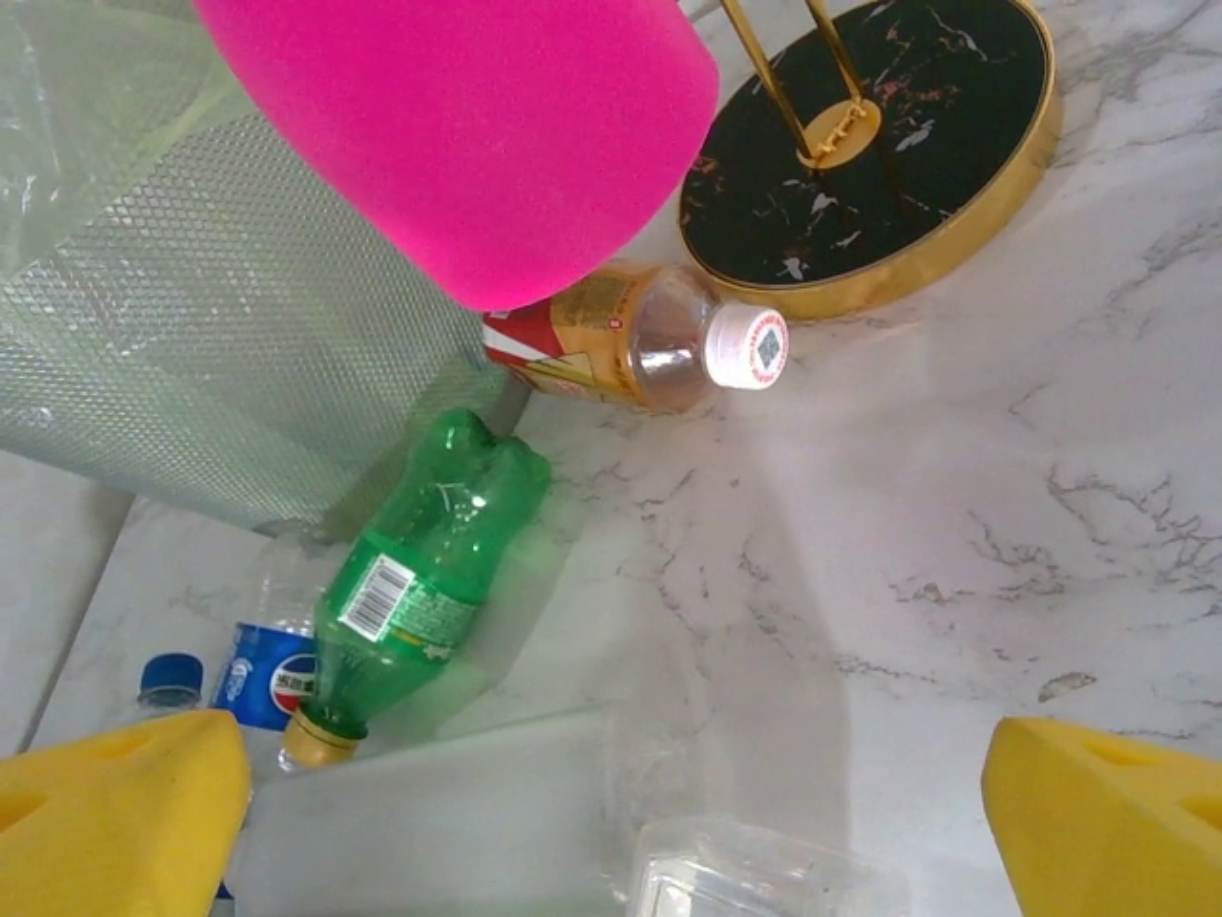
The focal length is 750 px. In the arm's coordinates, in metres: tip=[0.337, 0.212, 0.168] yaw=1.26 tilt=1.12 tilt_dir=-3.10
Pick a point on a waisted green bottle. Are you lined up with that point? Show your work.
Waisted green bottle: at (430, 554)
Spot straight below the gripper: (953, 861)
Offset right in the picture ≈ -0.163 m
Offset up in the picture ≈ 0.115 m
Picture right, in the arm's axes = (cos(yaw), sin(yaw)) = (cos(1.26), sin(1.26)) = (0.306, 0.952)
Picture up, in the arm's axes = (-sin(yaw), cos(yaw)) = (-0.952, 0.306)
Move = offset right · picture right + offset up · picture up = -0.163 · (0.306, 0.952) + 0.115 · (-0.952, 0.306) = (-0.159, -0.120) m
New position = tip + move = (0.337, 0.212) + (-0.159, -0.120) = (0.178, 0.092) m
Distance to move = √((-0.159)² + (-0.120)²) = 0.199 m
Lined up (within 0.02 m)? 0.199 ≥ 0.02, so no
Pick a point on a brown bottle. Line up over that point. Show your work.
Brown bottle: at (632, 344)
Spot straight below the gripper: (953, 861)
Offset right in the picture ≈ -0.060 m
Offset up in the picture ≈ 0.171 m
Picture right, in the arm's axes = (cos(yaw), sin(yaw)) = (cos(1.26), sin(1.26)) = (0.306, 0.952)
Picture up, in the arm's axes = (-sin(yaw), cos(yaw)) = (-0.952, 0.306)
Move = offset right · picture right + offset up · picture up = -0.060 · (0.306, 0.952) + 0.171 · (-0.952, 0.306) = (-0.181, -0.005) m
New position = tip + move = (0.337, 0.212) + (-0.181, -0.005) = (0.156, 0.207) m
Distance to move = √((-0.181)² + (-0.005)²) = 0.181 m
Lined up before moving (within 0.02 m)? 0.181 ≥ 0.02, so no
